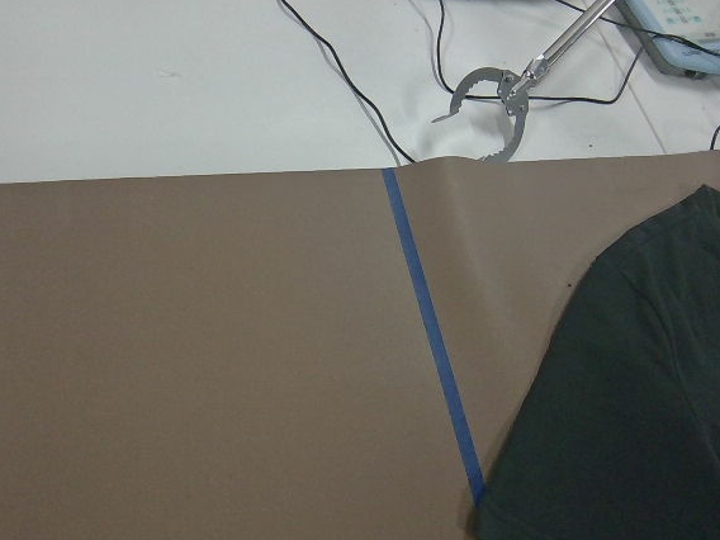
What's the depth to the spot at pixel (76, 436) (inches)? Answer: The depth is 12.9 in.
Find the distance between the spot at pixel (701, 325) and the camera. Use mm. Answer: It's roughly 462 mm from the lens.
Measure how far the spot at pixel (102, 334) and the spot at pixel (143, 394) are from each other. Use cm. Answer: Best guess: 4.7 cm.
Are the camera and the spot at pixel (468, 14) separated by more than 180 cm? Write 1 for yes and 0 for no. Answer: 0
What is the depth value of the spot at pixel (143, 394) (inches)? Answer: That's 13.6 in.
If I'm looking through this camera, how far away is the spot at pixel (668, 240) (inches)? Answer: Maybe 19.4 in.
